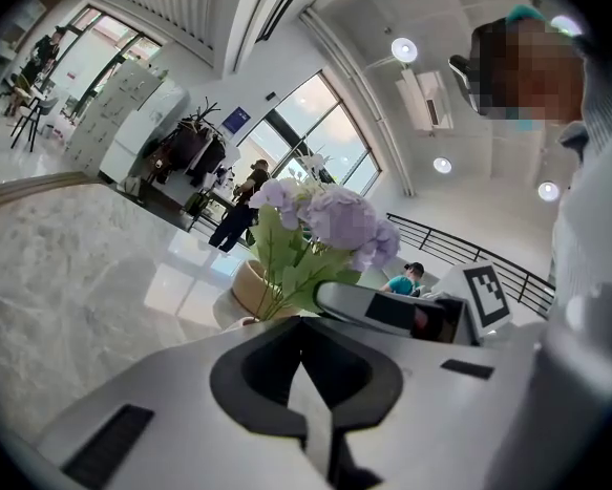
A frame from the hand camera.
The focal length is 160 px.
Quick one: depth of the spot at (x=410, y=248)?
Approximately 432.6 centimetres.

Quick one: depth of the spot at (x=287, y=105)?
Approximately 270.9 centimetres.

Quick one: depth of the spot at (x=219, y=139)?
Approximately 207.5 centimetres.

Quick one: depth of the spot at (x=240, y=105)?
Approximately 209.9 centimetres.

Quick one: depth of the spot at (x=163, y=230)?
Approximately 36.8 centimetres.

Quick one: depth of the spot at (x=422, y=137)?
Approximately 373.5 centimetres.

